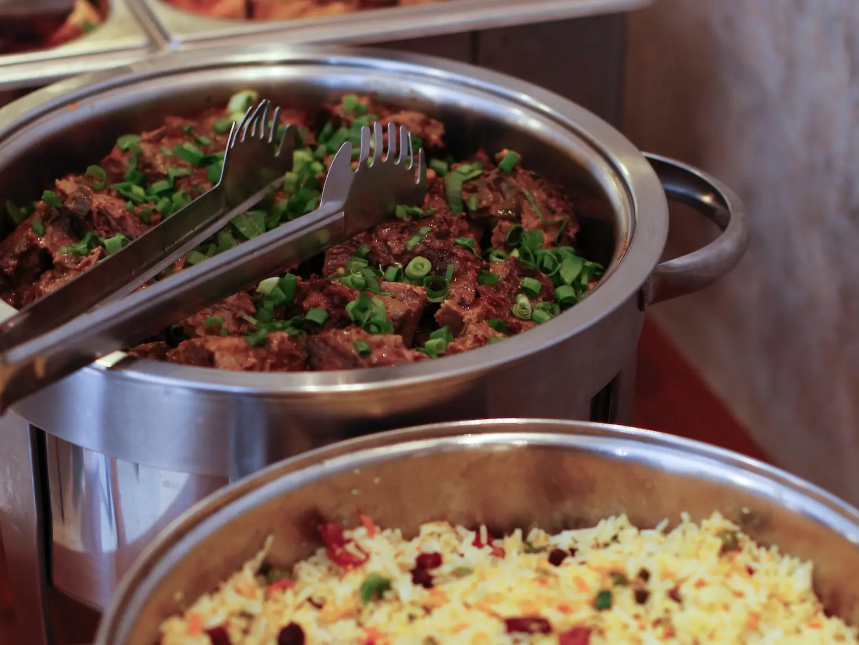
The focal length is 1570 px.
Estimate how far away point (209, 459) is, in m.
0.649
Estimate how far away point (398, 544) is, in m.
0.626
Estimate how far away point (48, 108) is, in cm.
81.8
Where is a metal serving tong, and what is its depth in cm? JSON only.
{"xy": [190, 288], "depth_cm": 65.4}
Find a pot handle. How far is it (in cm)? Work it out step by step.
Location: (712, 252)
Edge pixels: (694, 291), (702, 170)
Size in the image = sqrt((702 - 694)^2 + (291 - 170)^2) = 121 px
Real size ≈ 5.7 cm
Depth = focal length * real size / size in the image = 1570 * 5.7 / 121 = 74.0 cm
